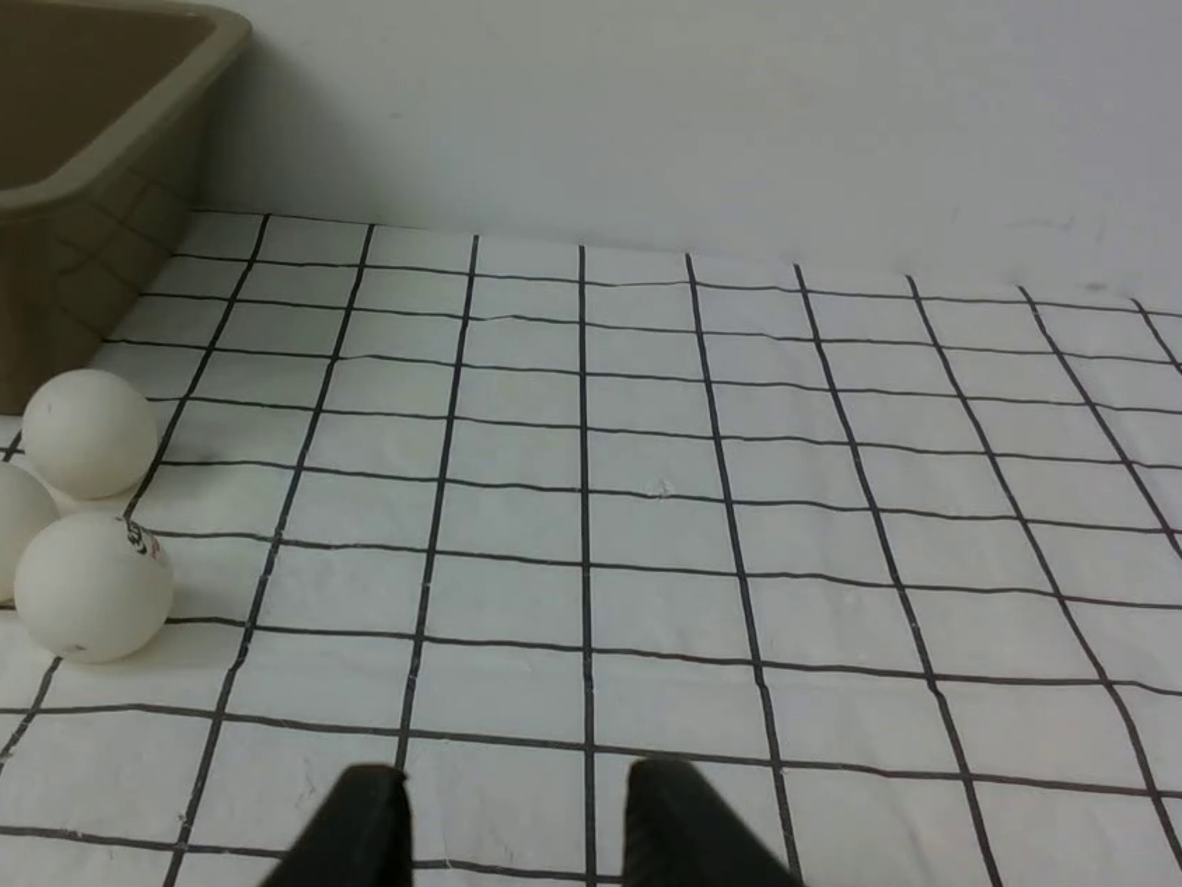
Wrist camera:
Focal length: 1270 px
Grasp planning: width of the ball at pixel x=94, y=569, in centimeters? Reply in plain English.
Width-wise, the ball at pixel x=94, y=569 comes in at 3.9cm.
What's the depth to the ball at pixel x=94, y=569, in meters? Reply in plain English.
From the viewpoint of this photo, the ball at pixel x=94, y=569 is 0.325m away.
